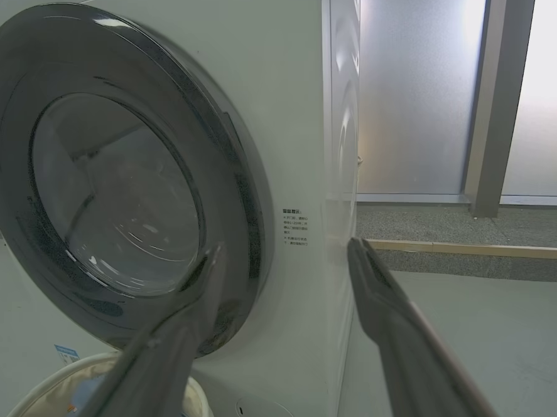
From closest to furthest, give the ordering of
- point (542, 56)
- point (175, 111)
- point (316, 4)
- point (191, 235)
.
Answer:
point (316, 4)
point (175, 111)
point (191, 235)
point (542, 56)

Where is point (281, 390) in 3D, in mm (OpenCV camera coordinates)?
(4, 288, 486)

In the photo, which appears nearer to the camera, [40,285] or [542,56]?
[40,285]

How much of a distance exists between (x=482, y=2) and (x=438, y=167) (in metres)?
0.603

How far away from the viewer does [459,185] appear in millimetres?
1270

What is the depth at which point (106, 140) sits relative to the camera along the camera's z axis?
0.438 meters

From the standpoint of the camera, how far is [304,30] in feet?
0.953

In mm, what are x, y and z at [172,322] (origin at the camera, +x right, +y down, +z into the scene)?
(-26, 27, 74)

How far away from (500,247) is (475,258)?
0.266 feet

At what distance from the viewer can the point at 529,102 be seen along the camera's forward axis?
1061 millimetres

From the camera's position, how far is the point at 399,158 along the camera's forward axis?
1284 millimetres

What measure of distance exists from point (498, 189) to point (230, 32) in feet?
3.836

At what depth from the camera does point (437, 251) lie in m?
1.019

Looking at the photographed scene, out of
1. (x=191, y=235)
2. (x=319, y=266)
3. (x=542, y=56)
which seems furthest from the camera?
(x=542, y=56)

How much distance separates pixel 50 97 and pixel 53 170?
0.434 feet

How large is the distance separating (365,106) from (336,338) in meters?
0.996

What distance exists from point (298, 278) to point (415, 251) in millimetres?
778

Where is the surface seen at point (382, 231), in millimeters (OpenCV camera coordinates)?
(371, 82, 1112)

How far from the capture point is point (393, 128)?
1.243 meters

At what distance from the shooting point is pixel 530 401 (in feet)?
1.983

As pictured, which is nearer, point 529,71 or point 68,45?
point 68,45

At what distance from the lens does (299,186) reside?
35.0 centimetres

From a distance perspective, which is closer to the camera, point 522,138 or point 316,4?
point 316,4
